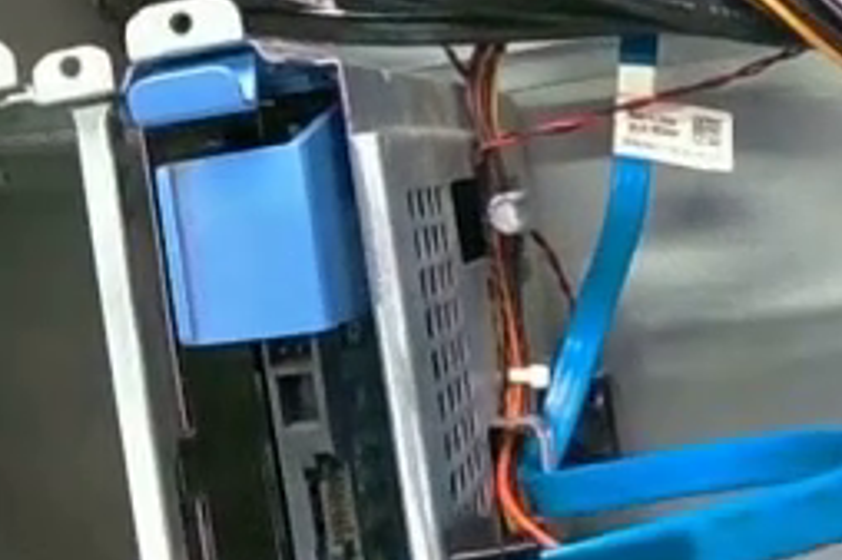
width (the blue plastic latch at pixel 263,240) (m):
0.03
viewer distance to the blue plastic latch at pixel 263,240 (m):
0.18
